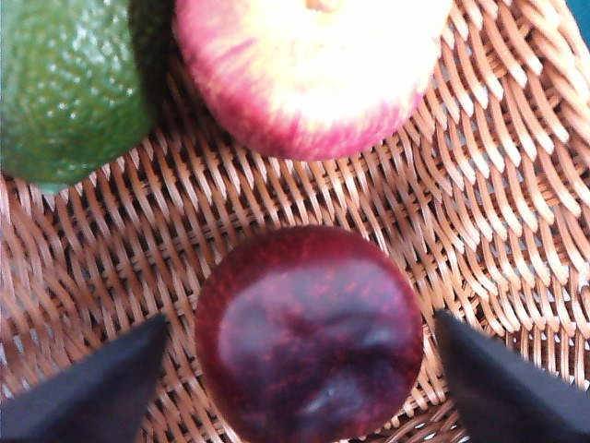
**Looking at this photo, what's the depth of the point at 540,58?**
11.7 cm

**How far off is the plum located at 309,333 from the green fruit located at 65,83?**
8.3 cm

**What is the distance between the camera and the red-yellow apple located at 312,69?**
9.3 cm

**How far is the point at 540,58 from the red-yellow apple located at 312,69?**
6.9 cm

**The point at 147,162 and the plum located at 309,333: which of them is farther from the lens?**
the point at 147,162

